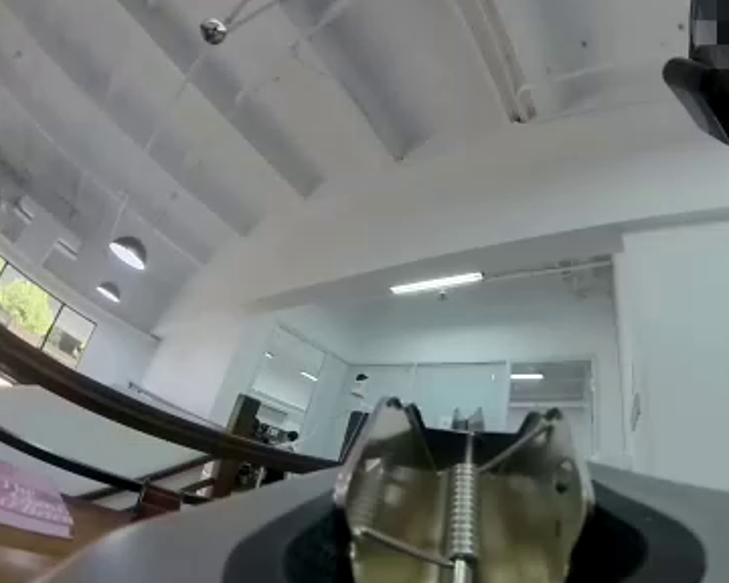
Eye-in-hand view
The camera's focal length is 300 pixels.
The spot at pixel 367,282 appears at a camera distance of 7 ft.
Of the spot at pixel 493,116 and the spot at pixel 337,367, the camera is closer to the spot at pixel 493,116.
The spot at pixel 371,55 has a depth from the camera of 8 ft.
